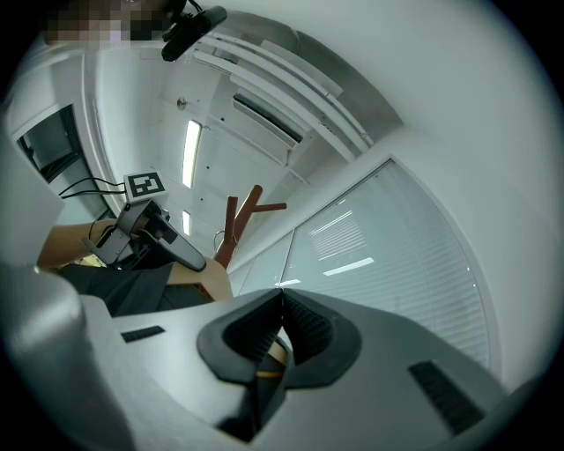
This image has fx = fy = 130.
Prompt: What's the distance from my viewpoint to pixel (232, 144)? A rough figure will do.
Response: approx. 5ft

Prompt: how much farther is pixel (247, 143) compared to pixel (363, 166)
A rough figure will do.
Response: approx. 2ft

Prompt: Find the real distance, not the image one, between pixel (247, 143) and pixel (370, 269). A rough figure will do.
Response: approx. 6ft

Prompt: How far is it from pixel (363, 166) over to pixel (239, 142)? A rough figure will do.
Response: approx. 5ft

